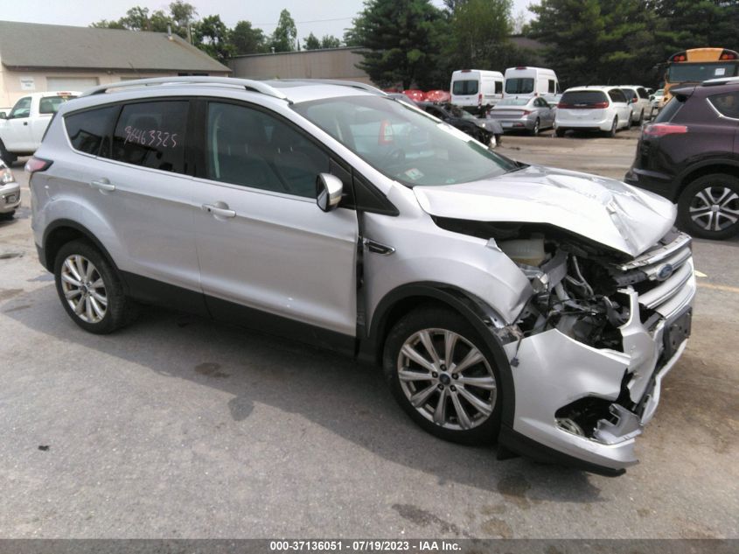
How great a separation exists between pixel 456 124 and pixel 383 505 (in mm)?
16898

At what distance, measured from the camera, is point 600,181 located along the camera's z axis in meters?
3.66

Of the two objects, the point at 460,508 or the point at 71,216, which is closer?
the point at 460,508

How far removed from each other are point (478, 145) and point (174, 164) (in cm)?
215

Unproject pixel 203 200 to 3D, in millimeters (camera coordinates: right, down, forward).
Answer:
(-1042, -477, 3652)

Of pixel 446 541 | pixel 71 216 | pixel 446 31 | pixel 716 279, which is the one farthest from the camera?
pixel 446 31

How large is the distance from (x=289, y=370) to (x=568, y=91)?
66.8 ft

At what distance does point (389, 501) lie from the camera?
2734 mm

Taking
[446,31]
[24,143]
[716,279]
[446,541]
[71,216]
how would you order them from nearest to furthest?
[446,541]
[71,216]
[716,279]
[24,143]
[446,31]

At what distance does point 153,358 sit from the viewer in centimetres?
424

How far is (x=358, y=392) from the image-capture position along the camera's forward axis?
3715mm

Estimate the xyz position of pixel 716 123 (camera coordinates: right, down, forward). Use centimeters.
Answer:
(398, -175, 667)

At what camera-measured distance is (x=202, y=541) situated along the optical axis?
2518mm

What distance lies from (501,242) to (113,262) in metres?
2.88

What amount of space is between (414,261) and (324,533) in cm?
134

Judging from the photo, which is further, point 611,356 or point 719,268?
point 719,268

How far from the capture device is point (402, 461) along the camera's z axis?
3.01m

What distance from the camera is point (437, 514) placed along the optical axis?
8.68 ft

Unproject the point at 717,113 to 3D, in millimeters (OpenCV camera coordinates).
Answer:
(4012, -1885, 6711)

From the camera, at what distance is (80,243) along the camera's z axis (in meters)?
4.47

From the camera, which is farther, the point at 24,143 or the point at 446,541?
the point at 24,143

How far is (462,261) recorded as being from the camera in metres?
2.82

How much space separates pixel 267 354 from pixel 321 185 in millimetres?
1664
